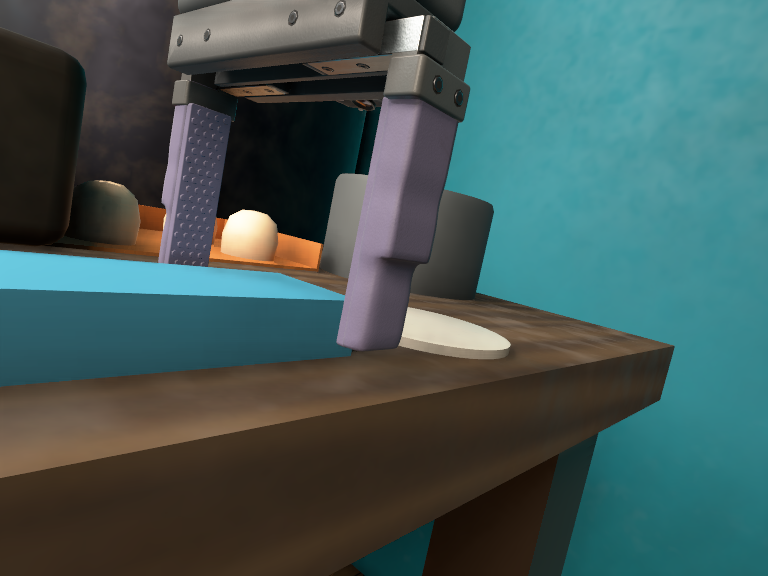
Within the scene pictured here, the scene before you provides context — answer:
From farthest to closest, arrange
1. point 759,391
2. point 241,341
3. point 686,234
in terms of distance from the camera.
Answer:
point 686,234, point 759,391, point 241,341

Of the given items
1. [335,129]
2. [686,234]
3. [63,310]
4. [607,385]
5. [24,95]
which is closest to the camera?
[63,310]

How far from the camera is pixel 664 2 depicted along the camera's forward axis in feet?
2.874

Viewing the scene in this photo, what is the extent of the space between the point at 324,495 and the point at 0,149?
291 mm

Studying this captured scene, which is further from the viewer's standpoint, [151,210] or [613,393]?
[151,210]

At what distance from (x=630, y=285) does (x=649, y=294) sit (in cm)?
3.5

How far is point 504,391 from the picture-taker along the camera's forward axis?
235 mm

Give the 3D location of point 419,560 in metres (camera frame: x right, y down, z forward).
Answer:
(0.084, 0.644, 1.166)

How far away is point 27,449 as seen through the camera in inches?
3.89

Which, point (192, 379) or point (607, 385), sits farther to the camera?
point (607, 385)

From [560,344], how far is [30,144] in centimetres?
37.9

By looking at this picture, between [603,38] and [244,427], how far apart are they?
3.493 feet

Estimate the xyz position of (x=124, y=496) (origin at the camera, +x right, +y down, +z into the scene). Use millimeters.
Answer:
(-56, 45, 107)

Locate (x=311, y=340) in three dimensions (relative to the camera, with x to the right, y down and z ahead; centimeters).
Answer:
(-2.9, 2.1, 19.8)

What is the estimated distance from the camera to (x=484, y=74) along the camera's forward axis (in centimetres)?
111.1

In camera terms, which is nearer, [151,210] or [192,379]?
[192,379]

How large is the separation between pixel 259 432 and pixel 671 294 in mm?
890

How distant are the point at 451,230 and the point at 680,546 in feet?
2.360

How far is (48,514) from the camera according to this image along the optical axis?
0.315ft

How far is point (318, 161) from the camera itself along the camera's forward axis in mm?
1011

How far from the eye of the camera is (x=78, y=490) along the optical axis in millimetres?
99

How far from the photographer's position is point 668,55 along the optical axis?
34.16 inches

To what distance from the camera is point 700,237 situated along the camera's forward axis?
0.823 meters
